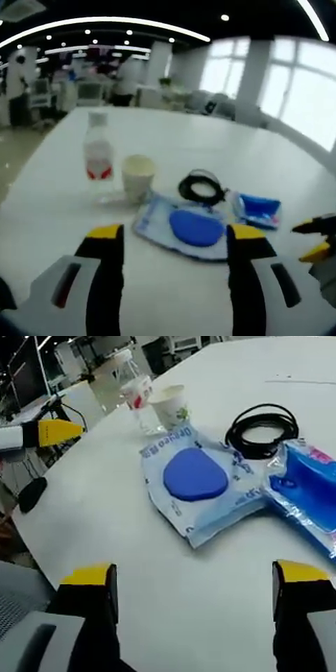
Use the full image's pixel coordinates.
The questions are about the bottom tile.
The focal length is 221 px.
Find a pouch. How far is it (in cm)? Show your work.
Position in the image: (195, 481)
Endpoints: (156, 506), (239, 455)
Apparent span = √((239 - 156)² + (506 - 455)²) = 97 px
Physical span ≈ 13.0 cm
Depth = focal length · physical span / apparent span = 221 · 13.0 / 97 = 29.6 cm
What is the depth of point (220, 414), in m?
0.411
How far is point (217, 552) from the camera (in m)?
0.207
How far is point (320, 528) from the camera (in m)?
0.171
